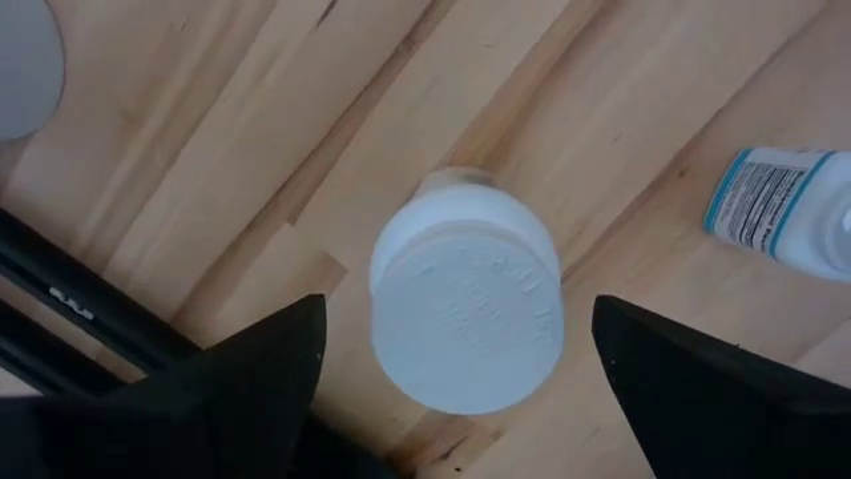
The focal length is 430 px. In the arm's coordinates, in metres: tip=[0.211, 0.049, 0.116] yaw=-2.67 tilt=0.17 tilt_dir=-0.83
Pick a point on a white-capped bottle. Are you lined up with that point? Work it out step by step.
White-capped bottle: pixel (466, 300)
Where the gripper would land: (468, 318)
Gap right in the picture ≈ -0.001 m
Gap up in the picture ≈ 0.005 m
Picture right, in the arm's axes = (cos(yaw), sin(yaw)) = (cos(-2.67), sin(-2.67)) = (-0.891, -0.454)
Picture up, in the arm's axes = (-sin(yaw), cos(yaw)) = (0.454, -0.891)
Move = gap right × picture right + gap up × picture up = -0.001 × (-0.891, -0.454) + 0.005 × (0.454, -0.891) = (0.003, -0.004) m
Goal = tip + move = (0.211, 0.049) + (0.003, -0.004) = (0.214, 0.045) m
Length of the move = √(0.003² + (-0.004)²) = 0.005 m
Lined up (within 0.02 m)? 0.005 < 0.02, so yes
